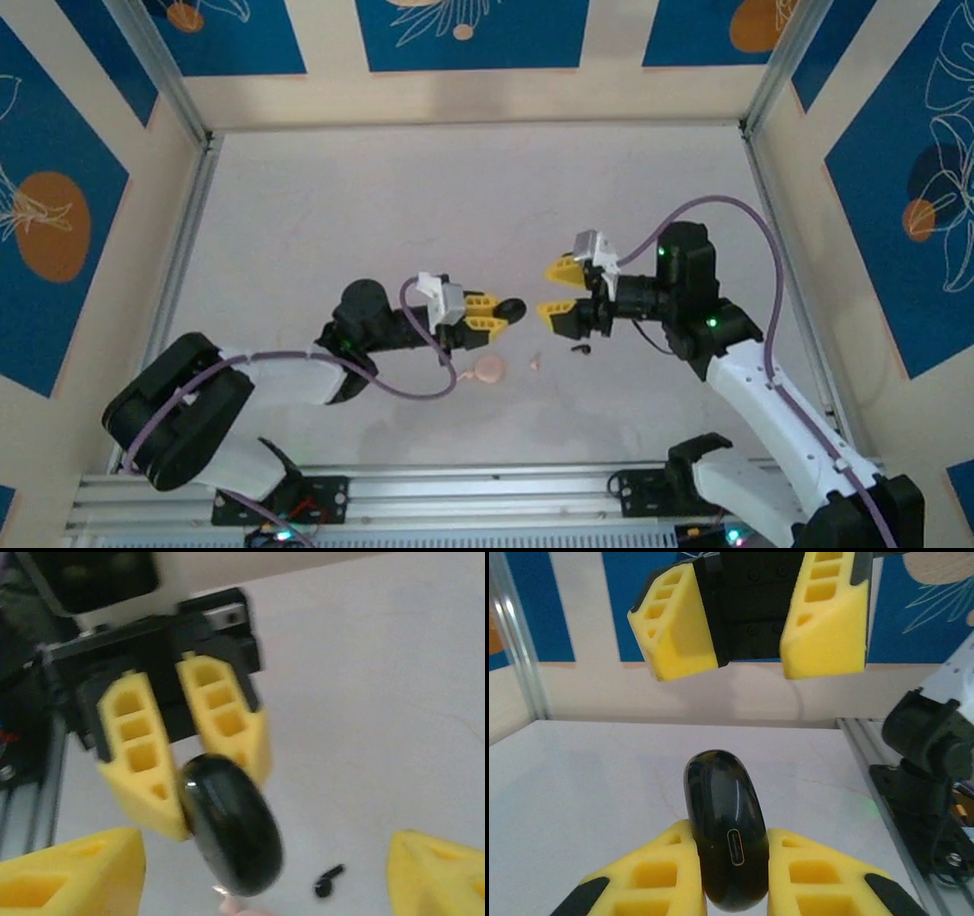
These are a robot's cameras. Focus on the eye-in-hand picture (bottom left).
What is the length of the held black case seen at [231, 824] at its widest or tallest, whichever is longer? Tell me briefly.
around 46 mm
What depth does the camera see the tiny black earbud seen at [327, 880] at? Tell me briefly.
325 mm from the camera.
What depth does the camera see the held black case seen at [231, 824] at? Tell me briefly.
Roughly 128 mm from the viewpoint.
